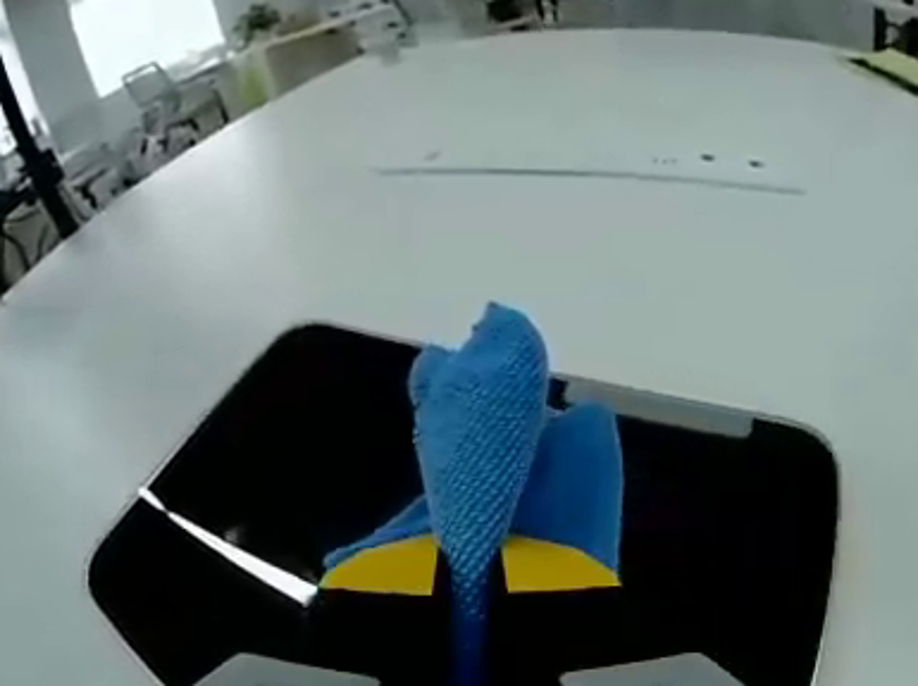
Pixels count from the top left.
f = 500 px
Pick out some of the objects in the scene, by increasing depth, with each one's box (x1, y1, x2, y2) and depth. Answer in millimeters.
- office chair: [122, 62, 229, 152], 3265 mm
- green potted plant: [234, 2, 281, 48], 3324 mm

